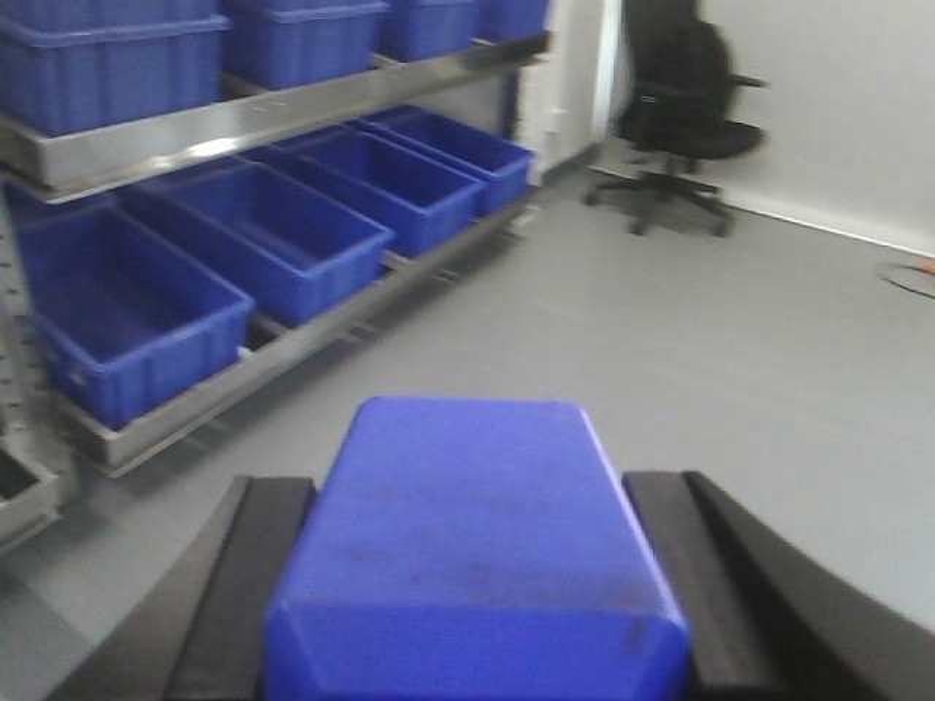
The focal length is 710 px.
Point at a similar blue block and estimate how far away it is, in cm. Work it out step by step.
Location: (472, 562)
Opposite edges: (294, 549), (649, 549)
Size in the image = 649 − 294 = 355 px
Physical size ≈ 4.1 cm
Distance = focal length × physical size ÷ size in the image = 710 × 4.1 ÷ 355 = 8.2 cm
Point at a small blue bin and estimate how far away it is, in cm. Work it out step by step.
Location: (85, 79)
Opposite edges: (113, 27), (114, 124)
Size in the image = √((114 − 113)² + (124 − 27)²) = 97 px
Physical size ≈ 14.1 cm
Distance = focal length × physical size ÷ size in the image = 710 × 14.1 ÷ 97 = 103.2 cm
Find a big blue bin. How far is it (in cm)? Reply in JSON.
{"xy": [456, 138], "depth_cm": 259.4}
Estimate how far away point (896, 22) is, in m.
2.756
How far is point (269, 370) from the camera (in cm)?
159.2
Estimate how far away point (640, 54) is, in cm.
288.5
